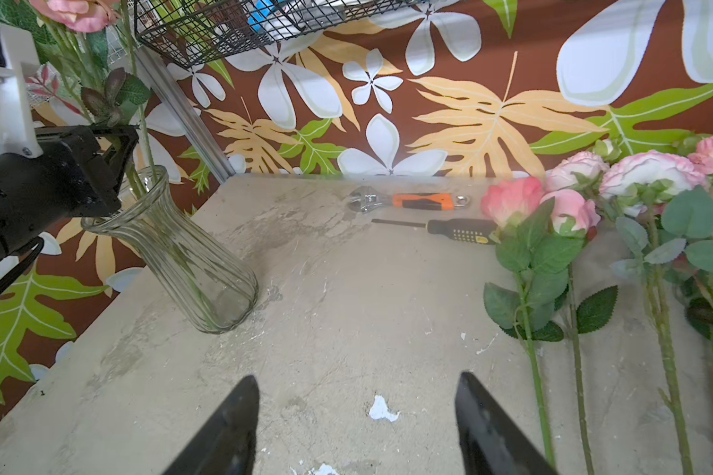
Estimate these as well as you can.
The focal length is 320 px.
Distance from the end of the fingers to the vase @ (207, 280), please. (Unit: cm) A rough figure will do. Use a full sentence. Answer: The distance from the fingertips to the vase @ (207, 280) is 37 cm.
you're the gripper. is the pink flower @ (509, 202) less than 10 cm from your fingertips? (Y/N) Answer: N
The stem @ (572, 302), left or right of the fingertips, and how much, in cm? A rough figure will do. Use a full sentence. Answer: The lateral shift required before the jaws line up with the stem @ (572, 302) is 21 cm to the right.
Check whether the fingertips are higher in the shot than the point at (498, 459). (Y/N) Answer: Y.
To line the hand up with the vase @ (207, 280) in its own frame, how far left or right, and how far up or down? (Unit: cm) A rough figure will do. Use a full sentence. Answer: In the gripper's own frame, pointing the fingers straight at the vase @ (207, 280) calls for a shift of 19 cm to the left and 17 cm down.
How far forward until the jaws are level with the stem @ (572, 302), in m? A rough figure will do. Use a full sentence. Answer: The forward offset of the stem @ (572, 302) from the gripper's fingertips along the approach axis is 0.18 m.
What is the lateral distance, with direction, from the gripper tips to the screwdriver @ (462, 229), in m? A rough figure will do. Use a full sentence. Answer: The left-right offset of the screwdriver @ (462, 229) with respect to the end effector is 0.14 m to the right.
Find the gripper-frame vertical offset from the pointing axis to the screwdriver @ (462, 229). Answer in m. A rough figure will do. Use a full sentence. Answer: The up/down move of the end effector in its own frame that lines it up with the screwdriver @ (462, 229) is 0.12 m down.
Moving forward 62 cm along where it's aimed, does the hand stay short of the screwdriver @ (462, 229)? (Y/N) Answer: N
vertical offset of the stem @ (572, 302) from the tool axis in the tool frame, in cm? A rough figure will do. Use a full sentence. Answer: The TCP, moving up or down in the end effector's frame to center on the stem @ (572, 302), needs to go 13 cm down.
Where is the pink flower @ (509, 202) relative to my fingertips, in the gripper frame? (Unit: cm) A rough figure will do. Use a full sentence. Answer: Measured from the fingertips in the gripper's frame, the pink flower @ (509, 202) lies 18 cm to the right, 7 cm down and 28 cm forward.
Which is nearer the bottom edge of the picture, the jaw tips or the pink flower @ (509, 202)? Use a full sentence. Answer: The jaw tips are closer to the bottom edge than the pink flower @ (509, 202).
